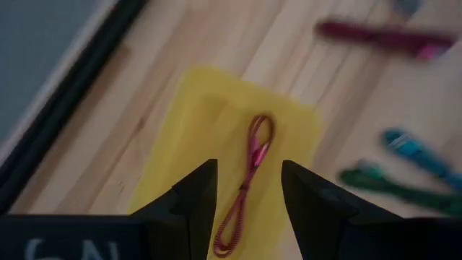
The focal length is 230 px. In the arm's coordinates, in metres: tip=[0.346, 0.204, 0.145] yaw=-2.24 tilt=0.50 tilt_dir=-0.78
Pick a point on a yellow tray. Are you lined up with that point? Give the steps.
Yellow tray: pixel (217, 103)
Where the gripper would land: (233, 169)
Offset right in the image ≈ -0.019 m
Offset up in the image ≈ 0.074 m
Image right, in the arm's axes = (cos(yaw), sin(yaw)) = (cos(-2.24), sin(-2.24)) = (-0.620, -0.784)
Image up, in the arm's axes = (-sin(yaw), cos(yaw)) = (0.784, -0.620)
Move = offset right * image right + offset up * image up = -0.019 * (-0.620, -0.784) + 0.074 * (0.784, -0.620) = (0.070, -0.031) m
Target = tip + move = (0.346, 0.204) + (0.070, -0.031) = (0.416, 0.173) m
Distance to move = sqrt(0.070^2 + (-0.031)^2) = 0.077 m
Lined up (within 0.02 m)? 0.077 >= 0.02, so no
